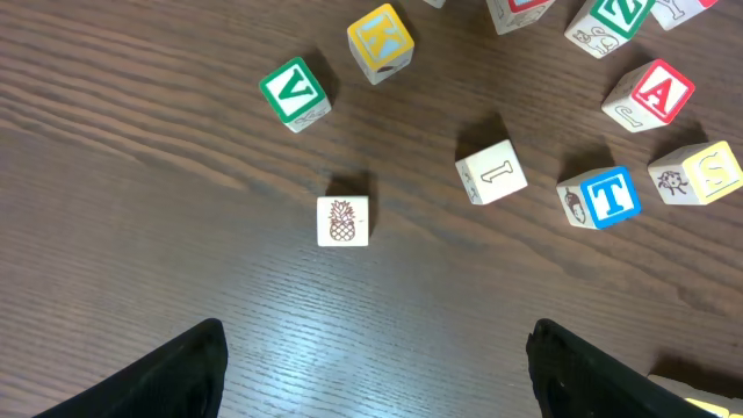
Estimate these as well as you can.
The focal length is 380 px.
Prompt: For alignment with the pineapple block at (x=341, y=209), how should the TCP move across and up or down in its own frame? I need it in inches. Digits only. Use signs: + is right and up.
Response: [-0.7, -1.0]

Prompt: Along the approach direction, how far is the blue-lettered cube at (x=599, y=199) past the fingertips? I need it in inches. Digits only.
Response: 5.2

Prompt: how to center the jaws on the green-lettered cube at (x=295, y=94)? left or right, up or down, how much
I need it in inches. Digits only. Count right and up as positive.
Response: [-1.8, 1.4]

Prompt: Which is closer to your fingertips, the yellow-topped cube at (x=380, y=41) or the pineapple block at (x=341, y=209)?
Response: pineapple block

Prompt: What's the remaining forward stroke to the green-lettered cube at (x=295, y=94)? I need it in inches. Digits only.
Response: 6.2

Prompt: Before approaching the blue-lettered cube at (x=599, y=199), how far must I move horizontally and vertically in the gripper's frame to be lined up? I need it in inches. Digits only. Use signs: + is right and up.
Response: [5.3, -0.8]

